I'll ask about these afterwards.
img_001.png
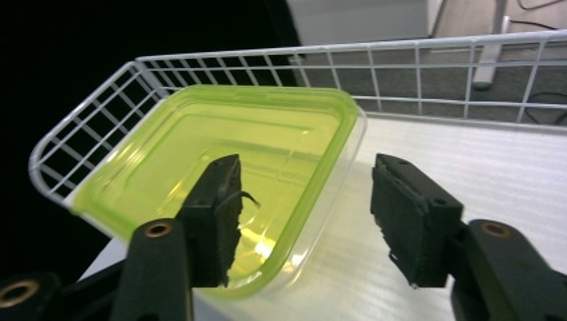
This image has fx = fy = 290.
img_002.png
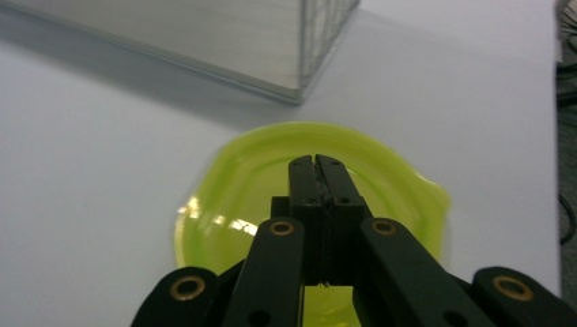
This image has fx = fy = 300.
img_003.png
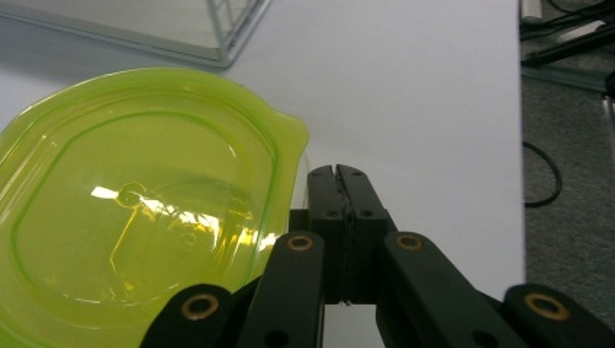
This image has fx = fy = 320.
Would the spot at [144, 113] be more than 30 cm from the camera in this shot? No
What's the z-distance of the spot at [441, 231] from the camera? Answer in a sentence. Seen from the camera, the spot at [441, 231] lies at a depth of 15.9 cm.
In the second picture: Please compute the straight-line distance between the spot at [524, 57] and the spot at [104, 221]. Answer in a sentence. A string stretched from the spot at [524, 57] to the spot at [104, 221] would measure 36.9 cm.
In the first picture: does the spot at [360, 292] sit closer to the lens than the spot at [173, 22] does Yes
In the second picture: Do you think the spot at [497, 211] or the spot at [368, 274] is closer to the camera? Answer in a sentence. From the camera's viewpoint, the closer of the spot at [497, 211] and the spot at [368, 274] is the spot at [368, 274].
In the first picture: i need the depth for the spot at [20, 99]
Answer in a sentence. The distance between the lens and the spot at [20, 99] is 86.8 cm.
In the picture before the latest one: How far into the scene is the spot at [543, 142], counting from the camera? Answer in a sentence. In camera coordinates, the spot at [543, 142] has a depth of 22.0 cm.
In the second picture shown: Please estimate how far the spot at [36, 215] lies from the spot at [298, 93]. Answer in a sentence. The estimated distance from the spot at [298, 93] to the spot at [36, 215] is 19.7 cm.
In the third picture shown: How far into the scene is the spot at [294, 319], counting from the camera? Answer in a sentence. The depth of the spot at [294, 319] is 5.1 cm.
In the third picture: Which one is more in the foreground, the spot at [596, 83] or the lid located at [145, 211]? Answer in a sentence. Between the spot at [596, 83] and the lid located at [145, 211], the one that comes first in depth is the lid located at [145, 211].
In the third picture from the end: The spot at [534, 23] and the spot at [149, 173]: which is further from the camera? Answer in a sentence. Of the pair the spot at [534, 23] and the spot at [149, 173], the one farther out is the spot at [534, 23].
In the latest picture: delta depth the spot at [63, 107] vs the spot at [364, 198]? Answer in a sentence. The spot at [63, 107] sits deeper in the scene than the spot at [364, 198], by 8.9 cm.
